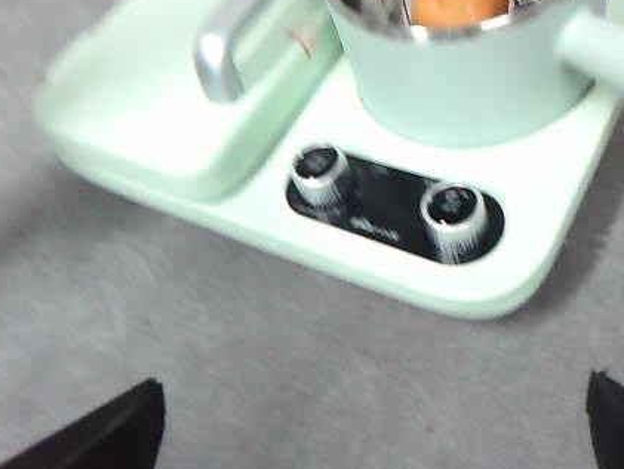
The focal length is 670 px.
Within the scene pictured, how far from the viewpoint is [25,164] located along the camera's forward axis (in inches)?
22.73

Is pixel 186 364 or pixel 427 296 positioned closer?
pixel 427 296

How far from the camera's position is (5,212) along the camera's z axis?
0.550 meters

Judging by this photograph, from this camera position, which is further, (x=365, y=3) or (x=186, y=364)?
(x=186, y=364)

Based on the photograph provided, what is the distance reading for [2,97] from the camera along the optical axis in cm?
64.3

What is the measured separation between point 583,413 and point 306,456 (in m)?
0.149

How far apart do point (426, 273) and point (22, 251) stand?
1.061ft

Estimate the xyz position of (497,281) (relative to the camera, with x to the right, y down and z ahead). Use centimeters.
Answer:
(9.4, 2.4, 33.2)

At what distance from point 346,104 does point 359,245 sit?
11.0cm

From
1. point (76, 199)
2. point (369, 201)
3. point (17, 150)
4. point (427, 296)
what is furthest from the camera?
point (17, 150)

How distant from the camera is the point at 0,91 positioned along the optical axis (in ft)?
2.128

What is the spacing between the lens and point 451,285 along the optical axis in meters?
0.338

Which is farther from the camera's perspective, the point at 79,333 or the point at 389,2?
the point at 79,333

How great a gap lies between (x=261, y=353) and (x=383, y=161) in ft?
0.454

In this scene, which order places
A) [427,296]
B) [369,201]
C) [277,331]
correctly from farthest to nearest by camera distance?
[277,331]
[369,201]
[427,296]

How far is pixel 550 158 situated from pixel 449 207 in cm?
6.9

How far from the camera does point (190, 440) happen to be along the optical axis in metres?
0.393

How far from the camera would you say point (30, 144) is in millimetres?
591

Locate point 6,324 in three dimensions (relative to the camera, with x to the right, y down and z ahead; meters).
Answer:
(-0.209, 0.062, 0.484)

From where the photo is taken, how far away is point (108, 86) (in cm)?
45.7

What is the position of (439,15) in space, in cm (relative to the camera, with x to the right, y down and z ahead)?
(6.6, -11.4, 34.3)

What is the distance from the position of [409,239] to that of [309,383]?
0.105m

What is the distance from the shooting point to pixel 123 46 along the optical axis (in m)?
0.476
